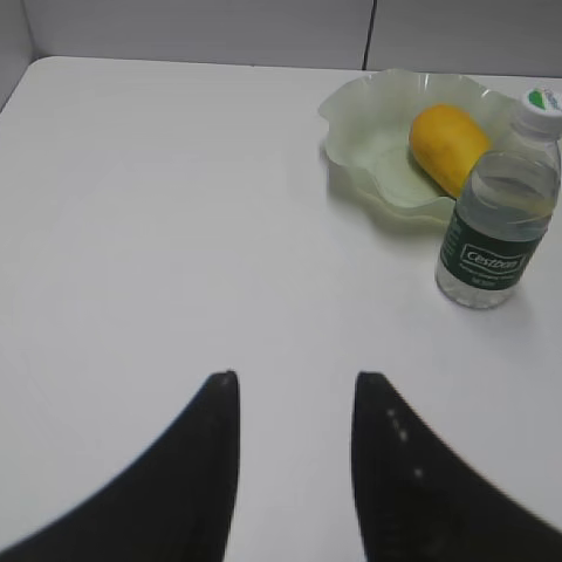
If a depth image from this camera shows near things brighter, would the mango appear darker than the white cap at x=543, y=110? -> yes
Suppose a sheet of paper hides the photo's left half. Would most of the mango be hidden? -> no
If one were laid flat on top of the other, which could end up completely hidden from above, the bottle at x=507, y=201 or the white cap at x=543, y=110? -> the white cap
